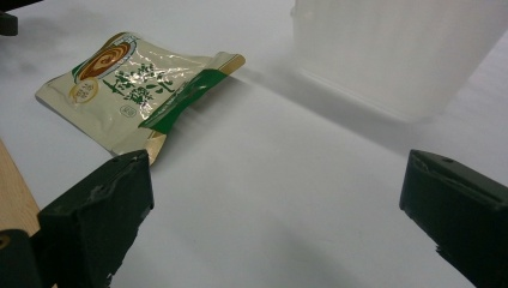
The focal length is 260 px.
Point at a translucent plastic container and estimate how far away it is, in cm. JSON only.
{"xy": [395, 51], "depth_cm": 16.8}
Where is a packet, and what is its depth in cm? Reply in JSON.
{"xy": [122, 96], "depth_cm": 23.1}
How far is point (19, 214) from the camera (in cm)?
17.2
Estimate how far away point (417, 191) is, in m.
0.081
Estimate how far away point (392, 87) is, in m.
0.189
